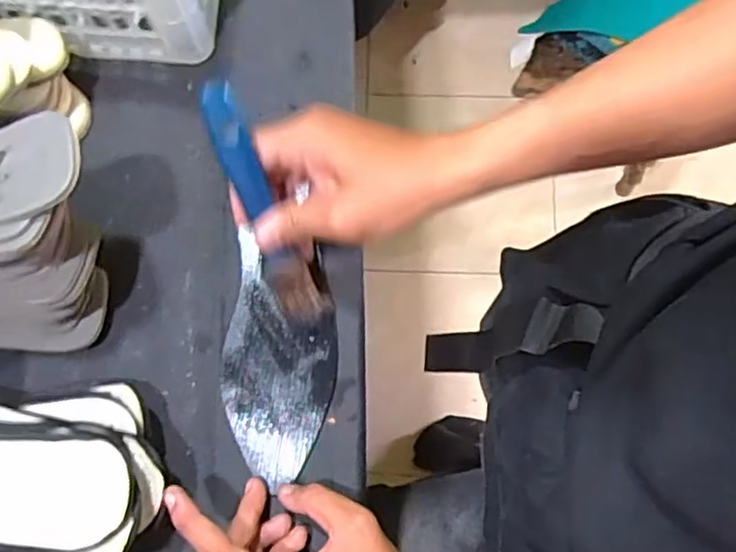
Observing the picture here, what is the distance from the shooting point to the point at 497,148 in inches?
14.62

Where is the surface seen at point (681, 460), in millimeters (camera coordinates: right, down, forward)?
(133, 79, 281)

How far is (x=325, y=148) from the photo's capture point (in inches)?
14.70

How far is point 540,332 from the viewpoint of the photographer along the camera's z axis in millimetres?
407

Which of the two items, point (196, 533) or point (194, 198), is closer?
point (196, 533)

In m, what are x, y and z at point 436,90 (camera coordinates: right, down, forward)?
(0.147, -0.400, 1.425)

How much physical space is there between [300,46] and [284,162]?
173 millimetres

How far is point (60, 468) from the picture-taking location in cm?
36.0

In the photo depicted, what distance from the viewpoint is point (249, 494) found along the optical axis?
0.41 m

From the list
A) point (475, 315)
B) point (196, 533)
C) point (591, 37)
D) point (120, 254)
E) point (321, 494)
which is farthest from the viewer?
point (475, 315)

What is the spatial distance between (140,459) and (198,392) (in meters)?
0.06

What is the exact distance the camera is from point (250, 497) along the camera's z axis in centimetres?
40.6

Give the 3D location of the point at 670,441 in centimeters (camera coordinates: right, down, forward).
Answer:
(13.2, 7.2, 28.9)

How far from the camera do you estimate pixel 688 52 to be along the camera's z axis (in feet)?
1.12

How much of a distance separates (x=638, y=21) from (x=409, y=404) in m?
0.80

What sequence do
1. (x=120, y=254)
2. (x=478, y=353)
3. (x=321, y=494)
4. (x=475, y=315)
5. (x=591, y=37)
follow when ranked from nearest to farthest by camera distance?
(x=321, y=494) → (x=120, y=254) → (x=478, y=353) → (x=591, y=37) → (x=475, y=315)

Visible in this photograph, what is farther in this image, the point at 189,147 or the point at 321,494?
the point at 189,147

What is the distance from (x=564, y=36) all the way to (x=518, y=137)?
857mm

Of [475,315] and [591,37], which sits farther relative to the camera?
[475,315]

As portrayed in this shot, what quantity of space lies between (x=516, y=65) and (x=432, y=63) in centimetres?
18.1

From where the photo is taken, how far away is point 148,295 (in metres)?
0.46

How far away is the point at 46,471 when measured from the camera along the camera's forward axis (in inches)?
14.15

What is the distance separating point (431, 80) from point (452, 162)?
1123mm
